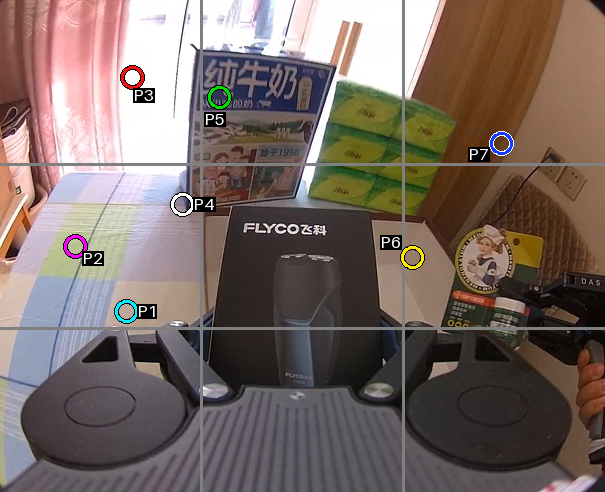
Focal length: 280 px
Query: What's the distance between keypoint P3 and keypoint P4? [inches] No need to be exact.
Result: 41 in.
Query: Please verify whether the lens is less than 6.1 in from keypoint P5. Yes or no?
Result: No.
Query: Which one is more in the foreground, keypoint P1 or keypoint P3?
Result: Keypoint P1.
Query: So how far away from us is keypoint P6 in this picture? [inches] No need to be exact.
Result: 18 in.
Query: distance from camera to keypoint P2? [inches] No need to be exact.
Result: 14 in.
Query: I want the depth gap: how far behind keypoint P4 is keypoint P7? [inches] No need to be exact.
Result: 9 in.
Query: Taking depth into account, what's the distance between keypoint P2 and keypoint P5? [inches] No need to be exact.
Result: 13 in.
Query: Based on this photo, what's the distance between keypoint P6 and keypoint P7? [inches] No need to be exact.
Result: 25 in.
